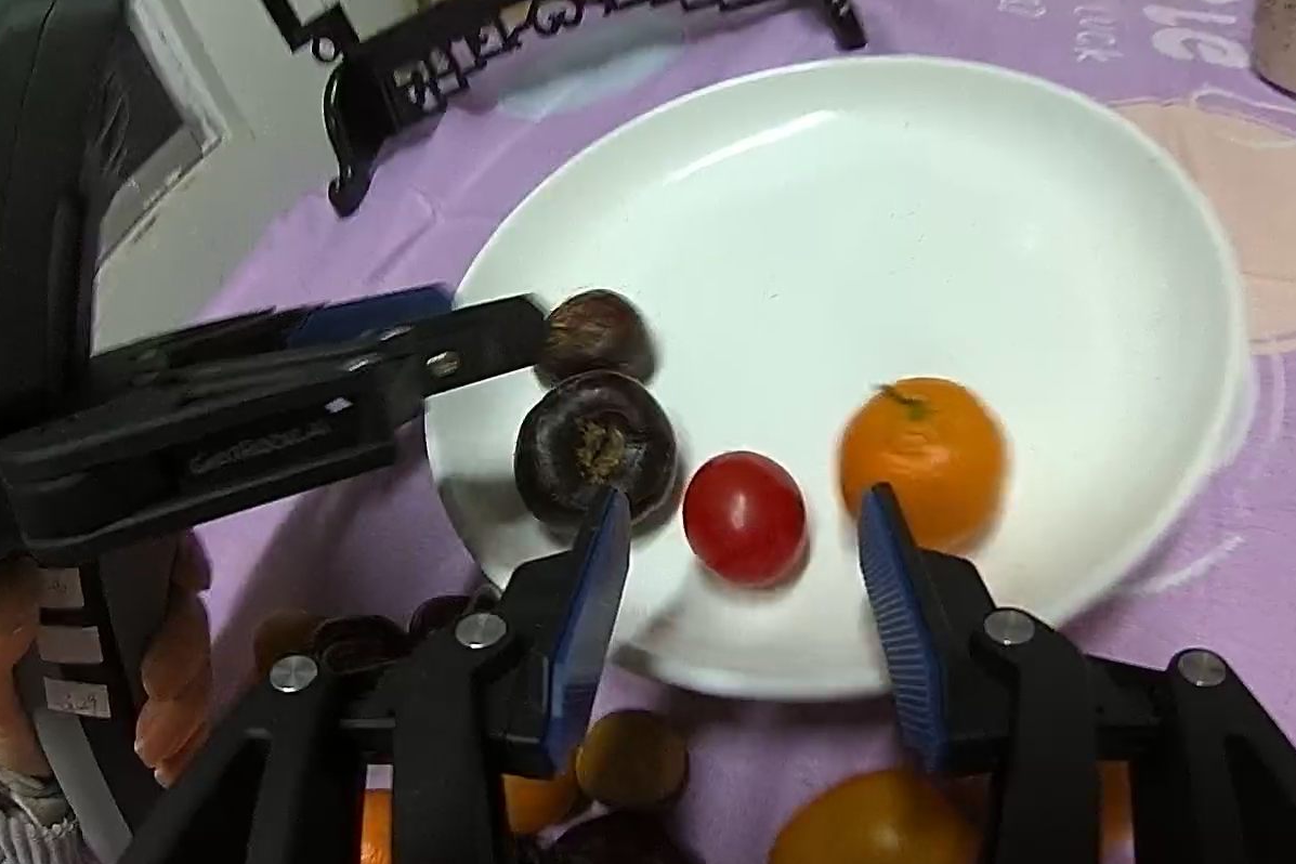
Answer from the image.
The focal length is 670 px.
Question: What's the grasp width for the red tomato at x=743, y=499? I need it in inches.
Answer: About 1.1 inches, judging by the image.

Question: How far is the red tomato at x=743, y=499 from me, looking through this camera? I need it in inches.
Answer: The camera is 5.8 inches from the red tomato at x=743, y=499.

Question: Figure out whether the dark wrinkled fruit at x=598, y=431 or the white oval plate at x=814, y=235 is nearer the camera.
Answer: The dark wrinkled fruit, I think.

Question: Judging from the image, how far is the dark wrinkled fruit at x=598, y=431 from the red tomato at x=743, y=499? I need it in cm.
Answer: That's roughly 4.5 centimeters.

